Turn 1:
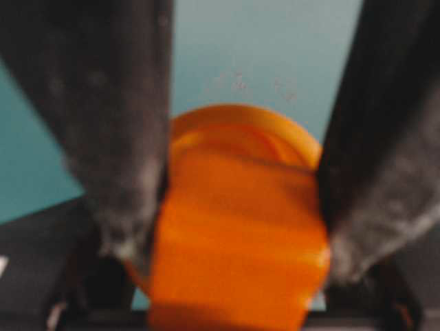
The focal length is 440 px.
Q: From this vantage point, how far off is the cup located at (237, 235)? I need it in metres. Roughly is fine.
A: 0.05 meters
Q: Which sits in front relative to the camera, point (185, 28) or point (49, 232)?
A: point (49, 232)
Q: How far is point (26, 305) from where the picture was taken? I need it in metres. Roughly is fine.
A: 0.07 meters
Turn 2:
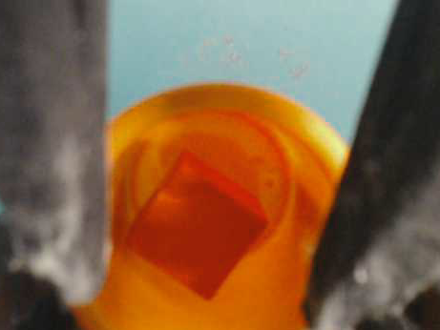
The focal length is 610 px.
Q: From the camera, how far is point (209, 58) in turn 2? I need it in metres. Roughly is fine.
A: 0.26 meters
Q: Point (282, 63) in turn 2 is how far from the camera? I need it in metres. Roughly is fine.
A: 0.26 meters
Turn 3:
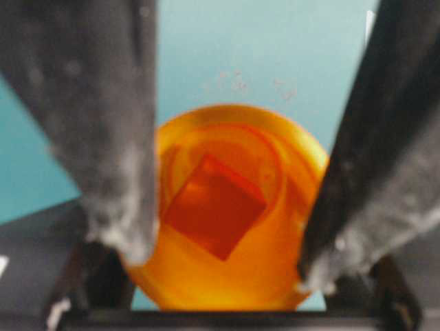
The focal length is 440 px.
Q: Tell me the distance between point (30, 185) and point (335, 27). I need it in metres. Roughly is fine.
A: 0.20 meters
